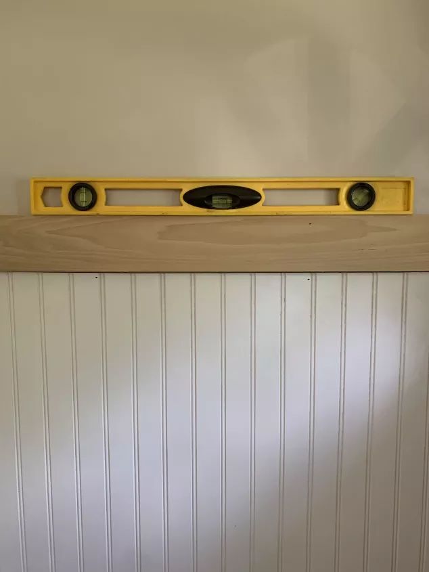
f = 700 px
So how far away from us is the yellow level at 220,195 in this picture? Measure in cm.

about 112.2 cm

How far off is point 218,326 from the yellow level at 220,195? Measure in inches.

about 8.3 in

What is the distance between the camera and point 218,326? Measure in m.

about 1.145 m

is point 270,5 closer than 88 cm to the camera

no

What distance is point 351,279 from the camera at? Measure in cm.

about 114.2 cm

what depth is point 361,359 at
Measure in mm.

about 1155 mm

